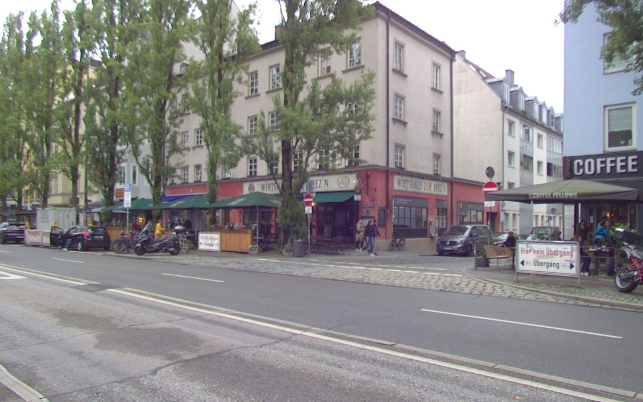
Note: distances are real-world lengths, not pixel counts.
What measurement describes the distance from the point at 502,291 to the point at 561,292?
1182mm

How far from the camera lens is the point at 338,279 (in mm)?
13305

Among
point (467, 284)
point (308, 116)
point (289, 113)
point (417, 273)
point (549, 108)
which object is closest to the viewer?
point (467, 284)

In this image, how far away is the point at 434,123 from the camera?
3217 cm

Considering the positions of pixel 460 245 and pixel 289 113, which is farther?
pixel 460 245

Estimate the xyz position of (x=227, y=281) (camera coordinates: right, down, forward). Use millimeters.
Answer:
(-2511, 2098, 12496)

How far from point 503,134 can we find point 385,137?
726 inches

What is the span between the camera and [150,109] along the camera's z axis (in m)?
28.2

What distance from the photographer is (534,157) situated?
4728 centimetres

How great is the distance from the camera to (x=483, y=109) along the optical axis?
41550 mm

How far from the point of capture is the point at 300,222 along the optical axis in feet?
75.1

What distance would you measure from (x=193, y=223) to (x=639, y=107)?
31.6 metres

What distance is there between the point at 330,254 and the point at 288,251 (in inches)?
123

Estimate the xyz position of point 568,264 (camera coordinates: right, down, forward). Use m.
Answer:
(5.77, 1.45, 10.84)

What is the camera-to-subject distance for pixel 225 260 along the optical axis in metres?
19.5

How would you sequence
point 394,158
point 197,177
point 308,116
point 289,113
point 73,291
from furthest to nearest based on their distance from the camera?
point 197,177
point 394,158
point 289,113
point 308,116
point 73,291

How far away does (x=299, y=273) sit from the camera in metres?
14.6

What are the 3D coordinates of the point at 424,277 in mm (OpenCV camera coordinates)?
(2900, 2092, 13035)

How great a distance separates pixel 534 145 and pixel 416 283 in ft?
134

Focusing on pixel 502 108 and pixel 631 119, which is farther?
pixel 502 108

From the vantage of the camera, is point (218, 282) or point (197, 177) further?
point (197, 177)

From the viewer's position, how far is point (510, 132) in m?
43.4

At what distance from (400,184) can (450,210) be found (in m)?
6.91
